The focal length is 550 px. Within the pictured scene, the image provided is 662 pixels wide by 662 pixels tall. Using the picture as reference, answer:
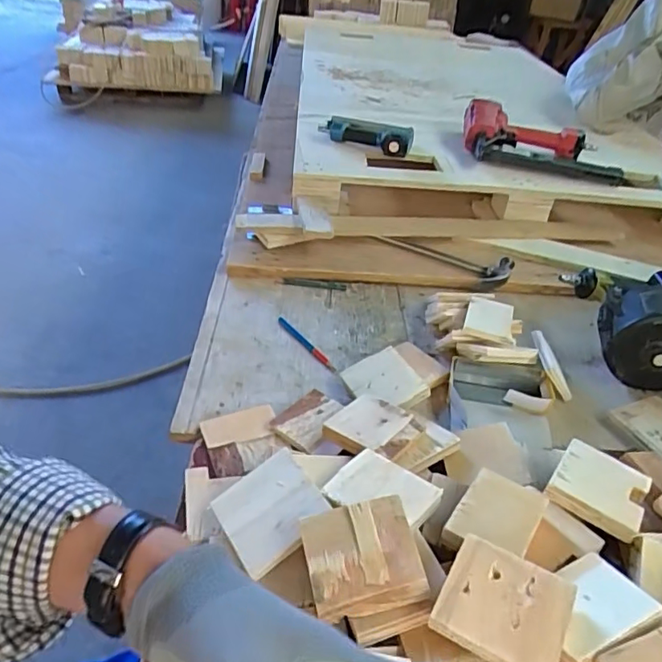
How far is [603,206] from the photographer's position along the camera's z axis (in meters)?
1.097

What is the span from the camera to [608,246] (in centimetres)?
103.4

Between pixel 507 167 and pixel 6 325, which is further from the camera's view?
pixel 6 325

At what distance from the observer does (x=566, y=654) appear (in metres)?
0.403

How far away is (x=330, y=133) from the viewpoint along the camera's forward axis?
1.097 m

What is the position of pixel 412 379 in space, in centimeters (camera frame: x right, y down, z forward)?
(10.0, 6.0, 67.4)

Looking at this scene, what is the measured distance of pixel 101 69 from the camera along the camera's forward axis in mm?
2427

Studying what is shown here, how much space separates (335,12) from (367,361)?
1.641 meters

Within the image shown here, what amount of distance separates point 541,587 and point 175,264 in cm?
174.7

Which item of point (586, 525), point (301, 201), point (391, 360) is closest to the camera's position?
point (586, 525)

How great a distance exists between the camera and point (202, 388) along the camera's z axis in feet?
2.263

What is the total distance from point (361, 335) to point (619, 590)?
0.455 metres

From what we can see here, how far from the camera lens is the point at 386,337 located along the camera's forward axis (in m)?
0.817

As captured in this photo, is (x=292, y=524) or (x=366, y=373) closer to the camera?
(x=292, y=524)

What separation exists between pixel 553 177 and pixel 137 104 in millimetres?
2112

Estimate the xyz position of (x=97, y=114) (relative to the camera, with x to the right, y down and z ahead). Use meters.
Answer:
(-1.100, -1.020, 2.576)

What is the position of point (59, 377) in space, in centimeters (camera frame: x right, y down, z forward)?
(-72.7, 12.4, 146.6)

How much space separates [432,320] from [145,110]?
2.195 metres

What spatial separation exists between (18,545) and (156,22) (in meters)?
2.476

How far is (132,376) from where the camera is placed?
150.0cm

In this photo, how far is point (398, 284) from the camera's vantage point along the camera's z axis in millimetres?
924

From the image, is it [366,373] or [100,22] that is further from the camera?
[100,22]

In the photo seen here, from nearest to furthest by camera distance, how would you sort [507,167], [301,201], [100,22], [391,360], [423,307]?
[391,360], [423,307], [301,201], [507,167], [100,22]
